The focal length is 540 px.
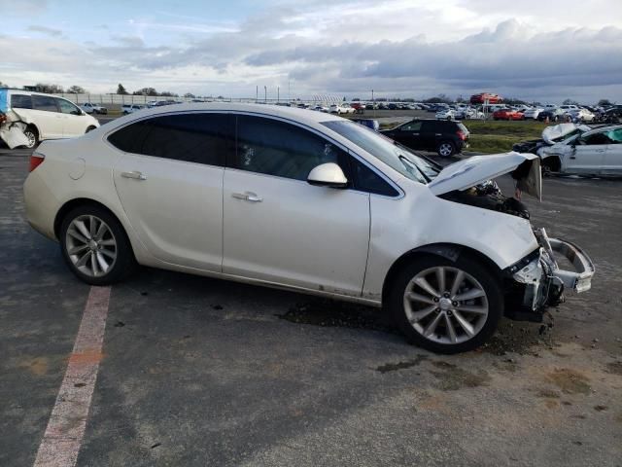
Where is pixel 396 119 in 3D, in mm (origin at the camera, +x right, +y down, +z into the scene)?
(8333, -11190, 53031)

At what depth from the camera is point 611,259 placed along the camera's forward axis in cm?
639

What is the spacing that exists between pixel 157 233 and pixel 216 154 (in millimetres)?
829

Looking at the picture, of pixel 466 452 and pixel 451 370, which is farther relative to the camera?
pixel 451 370

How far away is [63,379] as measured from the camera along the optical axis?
3.30 metres

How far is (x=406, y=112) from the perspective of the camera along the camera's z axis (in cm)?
7788

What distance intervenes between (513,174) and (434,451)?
2647mm

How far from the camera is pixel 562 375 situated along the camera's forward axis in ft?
11.8

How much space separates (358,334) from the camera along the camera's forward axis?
4125 mm

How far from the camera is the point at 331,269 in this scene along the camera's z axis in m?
3.99

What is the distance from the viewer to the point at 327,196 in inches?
155

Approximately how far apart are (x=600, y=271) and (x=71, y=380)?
208 inches

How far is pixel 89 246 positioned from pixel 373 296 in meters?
2.60

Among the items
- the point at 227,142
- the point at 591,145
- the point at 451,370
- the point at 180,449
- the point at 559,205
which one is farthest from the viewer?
the point at 591,145

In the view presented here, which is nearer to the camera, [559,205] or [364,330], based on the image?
[364,330]

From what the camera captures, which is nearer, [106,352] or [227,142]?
[106,352]

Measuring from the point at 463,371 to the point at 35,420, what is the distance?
2581 mm

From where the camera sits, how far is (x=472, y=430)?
9.58 feet

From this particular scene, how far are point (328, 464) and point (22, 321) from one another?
9.11ft

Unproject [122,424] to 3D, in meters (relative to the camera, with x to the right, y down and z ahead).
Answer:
(-1.00, 1.01, 2.87)

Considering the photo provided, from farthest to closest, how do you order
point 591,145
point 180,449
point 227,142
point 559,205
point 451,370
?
1. point 591,145
2. point 559,205
3. point 227,142
4. point 451,370
5. point 180,449

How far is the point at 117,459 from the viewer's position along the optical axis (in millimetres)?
2596

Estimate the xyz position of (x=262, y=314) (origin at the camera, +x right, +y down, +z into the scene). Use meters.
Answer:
(-0.39, 0.66, 4.42)
